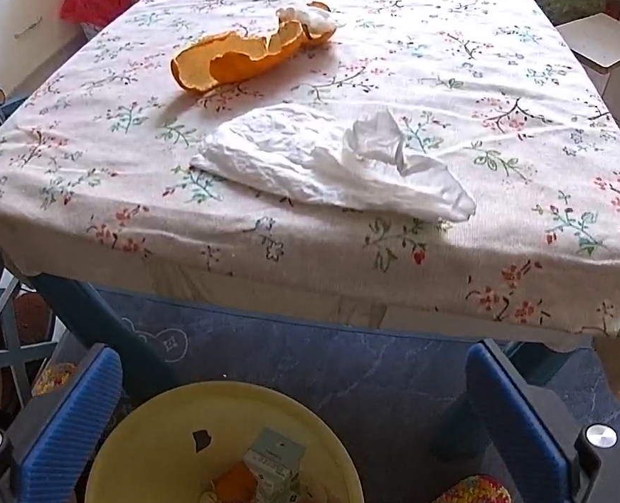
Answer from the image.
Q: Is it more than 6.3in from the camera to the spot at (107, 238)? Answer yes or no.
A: Yes.
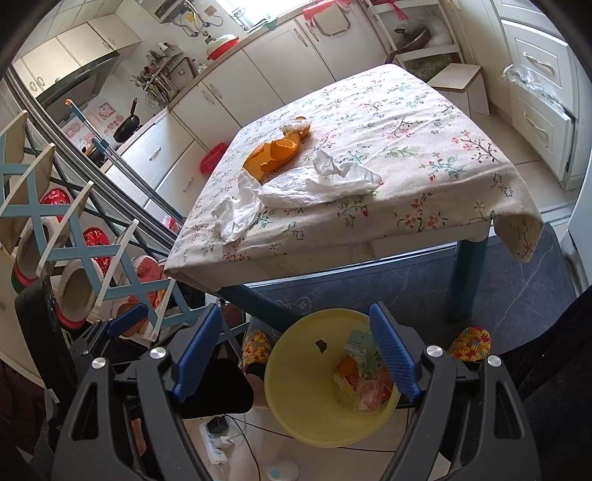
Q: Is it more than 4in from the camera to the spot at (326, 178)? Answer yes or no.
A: Yes.
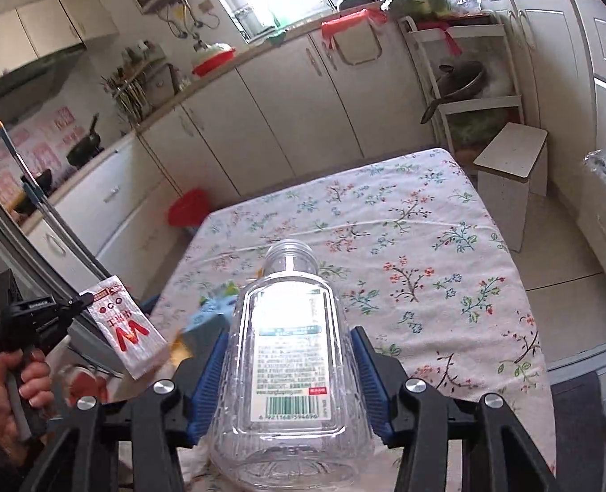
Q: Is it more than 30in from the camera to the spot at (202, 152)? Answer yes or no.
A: Yes.
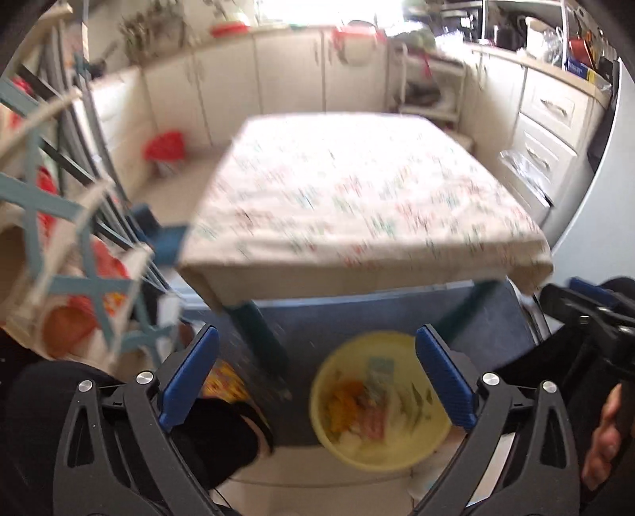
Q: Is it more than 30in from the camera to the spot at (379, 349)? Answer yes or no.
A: No.
